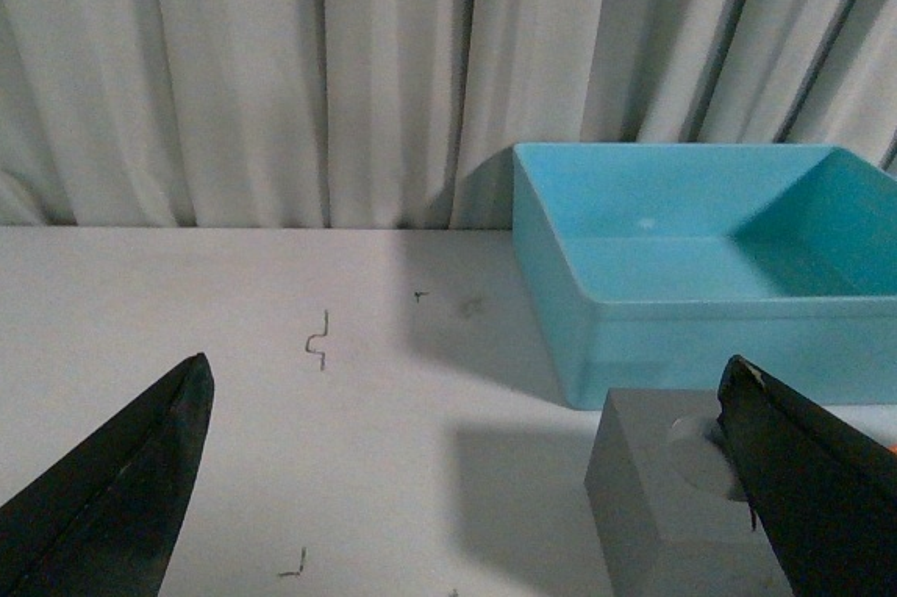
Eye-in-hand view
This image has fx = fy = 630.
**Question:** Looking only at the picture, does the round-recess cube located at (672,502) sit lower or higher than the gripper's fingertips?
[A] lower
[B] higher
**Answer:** A

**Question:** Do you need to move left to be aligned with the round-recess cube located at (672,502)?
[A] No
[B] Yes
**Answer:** A

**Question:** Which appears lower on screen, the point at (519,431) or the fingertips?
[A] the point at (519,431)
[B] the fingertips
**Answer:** A

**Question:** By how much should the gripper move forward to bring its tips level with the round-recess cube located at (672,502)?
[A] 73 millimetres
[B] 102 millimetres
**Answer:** B

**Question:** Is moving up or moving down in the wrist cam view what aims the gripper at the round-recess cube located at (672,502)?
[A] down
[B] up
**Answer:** A

